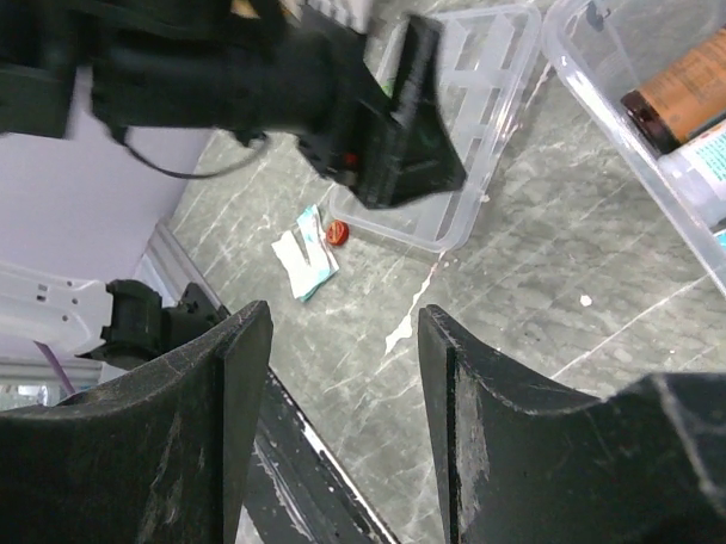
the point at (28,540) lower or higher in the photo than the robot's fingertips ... lower
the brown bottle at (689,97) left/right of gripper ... right
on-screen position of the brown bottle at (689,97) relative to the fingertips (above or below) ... above
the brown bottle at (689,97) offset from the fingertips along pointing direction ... 142 millimetres
